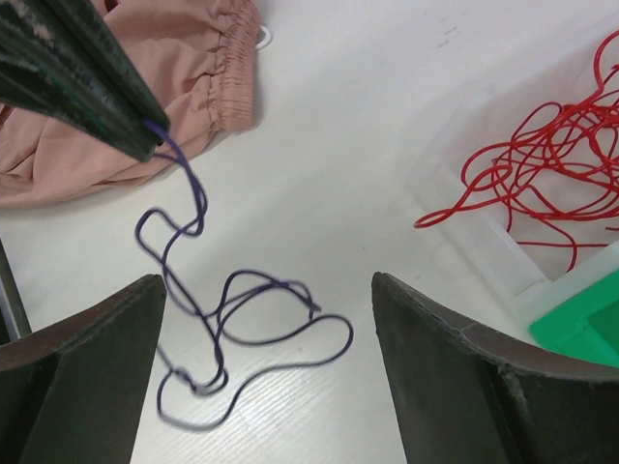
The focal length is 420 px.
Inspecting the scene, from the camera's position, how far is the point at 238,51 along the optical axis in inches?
15.87

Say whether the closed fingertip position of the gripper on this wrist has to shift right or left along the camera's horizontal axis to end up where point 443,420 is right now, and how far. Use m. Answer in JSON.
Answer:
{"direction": "right", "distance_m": 0.044}

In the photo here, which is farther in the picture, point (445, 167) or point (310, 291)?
point (310, 291)

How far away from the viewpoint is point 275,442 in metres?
0.27

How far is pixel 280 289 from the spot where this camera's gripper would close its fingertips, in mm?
170

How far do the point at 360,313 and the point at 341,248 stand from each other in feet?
0.17

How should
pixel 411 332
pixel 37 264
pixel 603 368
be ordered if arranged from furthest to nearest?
pixel 37 264 → pixel 411 332 → pixel 603 368

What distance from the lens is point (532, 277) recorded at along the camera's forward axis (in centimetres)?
24.2

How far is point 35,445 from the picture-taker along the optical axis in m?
0.07

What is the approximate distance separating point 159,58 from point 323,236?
22.6 centimetres

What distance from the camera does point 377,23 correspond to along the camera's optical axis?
405mm

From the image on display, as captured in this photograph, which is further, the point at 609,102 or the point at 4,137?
the point at 4,137

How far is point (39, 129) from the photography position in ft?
1.30

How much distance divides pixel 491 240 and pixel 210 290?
20.4 cm

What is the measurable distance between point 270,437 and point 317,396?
41 mm

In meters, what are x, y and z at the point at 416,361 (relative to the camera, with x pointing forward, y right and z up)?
(0.108, 0.027, -0.032)

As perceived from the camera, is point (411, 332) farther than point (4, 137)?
No

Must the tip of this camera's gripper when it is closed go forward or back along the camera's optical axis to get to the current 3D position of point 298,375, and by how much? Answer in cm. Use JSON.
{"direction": "forward", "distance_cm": 13.9}

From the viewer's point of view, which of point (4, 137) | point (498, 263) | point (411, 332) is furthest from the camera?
point (4, 137)

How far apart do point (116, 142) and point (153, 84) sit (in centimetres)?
29.6

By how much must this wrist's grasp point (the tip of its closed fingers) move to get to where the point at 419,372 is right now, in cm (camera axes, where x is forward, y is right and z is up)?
(-4.3, 4.3, -1.7)

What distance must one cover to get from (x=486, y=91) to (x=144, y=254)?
11.29 inches

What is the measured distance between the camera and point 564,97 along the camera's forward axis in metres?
0.29

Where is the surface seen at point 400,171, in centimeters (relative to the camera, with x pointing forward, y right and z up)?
(33.5, 7.1, 4.7)

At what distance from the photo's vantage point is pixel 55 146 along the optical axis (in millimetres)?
391

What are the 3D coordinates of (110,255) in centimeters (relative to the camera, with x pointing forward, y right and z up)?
(36.3, -18.0, -2.1)

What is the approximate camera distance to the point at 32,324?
0.35 meters
